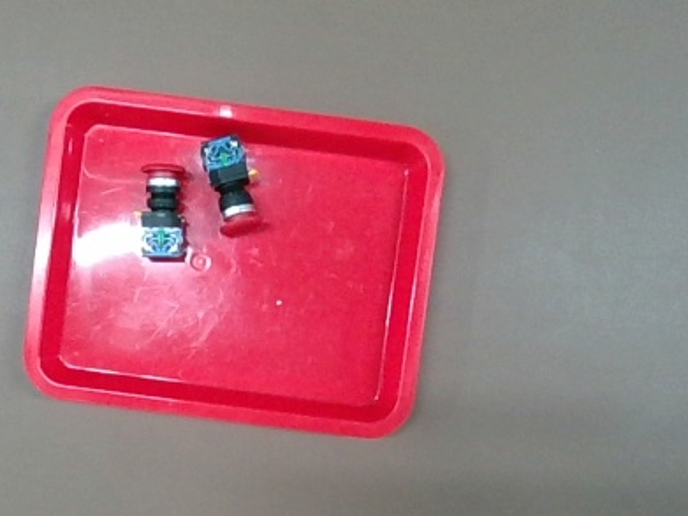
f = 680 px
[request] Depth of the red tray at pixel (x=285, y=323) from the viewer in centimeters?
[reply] 60.3
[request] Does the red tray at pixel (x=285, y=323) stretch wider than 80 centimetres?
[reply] No
